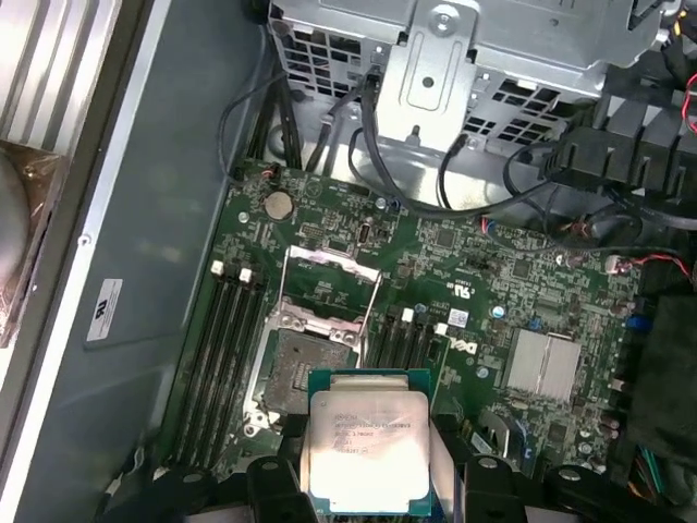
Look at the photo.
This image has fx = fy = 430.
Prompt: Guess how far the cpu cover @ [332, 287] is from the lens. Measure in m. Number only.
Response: 0.312

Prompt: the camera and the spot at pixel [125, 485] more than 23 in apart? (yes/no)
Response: no

